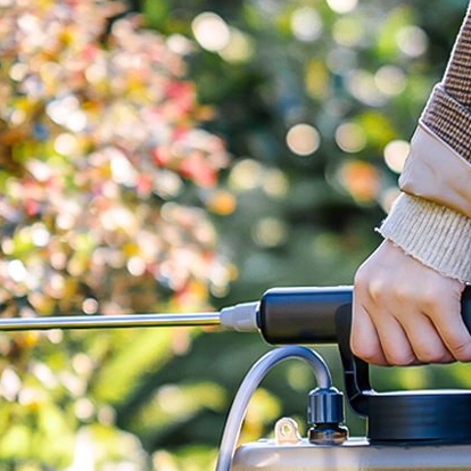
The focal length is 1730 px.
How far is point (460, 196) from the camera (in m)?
1.141
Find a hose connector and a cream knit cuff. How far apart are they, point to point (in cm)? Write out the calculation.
Hose connector: at (327, 416), depth: about 119.6 cm
Cream knit cuff: at (438, 237), depth: about 114.6 cm
Offset across the image: about 13.8 cm
Depth offset = 119.6 - 114.6 = 5.0 cm
Distance = sqrt(offset across the image^2 + depth offset^2) = sqrt(13.8^2 + 5.0^2) = 14.7 cm
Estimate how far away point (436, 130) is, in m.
1.145
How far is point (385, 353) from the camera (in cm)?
116.6
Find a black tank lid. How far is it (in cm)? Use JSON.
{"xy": [426, 416], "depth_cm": 115.7}
